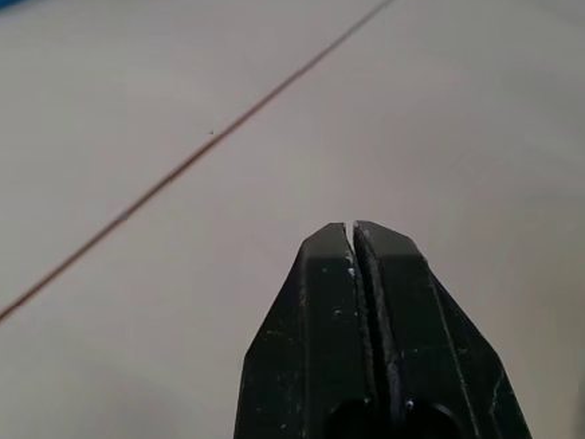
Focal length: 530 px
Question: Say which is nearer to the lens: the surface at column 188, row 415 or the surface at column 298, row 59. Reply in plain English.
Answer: Measured from the camera, the closer of the surface at column 188, row 415 and the surface at column 298, row 59 is the surface at column 188, row 415.

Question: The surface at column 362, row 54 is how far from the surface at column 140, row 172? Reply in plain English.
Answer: Straight-line distance, the surface at column 140, row 172 to the surface at column 362, row 54: 13.2 centimetres.

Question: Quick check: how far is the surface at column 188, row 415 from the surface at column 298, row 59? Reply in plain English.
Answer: Straight-line distance, the surface at column 188, row 415 to the surface at column 298, row 59: 16.6 centimetres.

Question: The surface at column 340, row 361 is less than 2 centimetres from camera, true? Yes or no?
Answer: no

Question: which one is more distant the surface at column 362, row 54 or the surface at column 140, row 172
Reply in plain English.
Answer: Comparing how far the surface at column 362, row 54 and the surface at column 140, row 172 are from the camera, the farther is the surface at column 362, row 54.

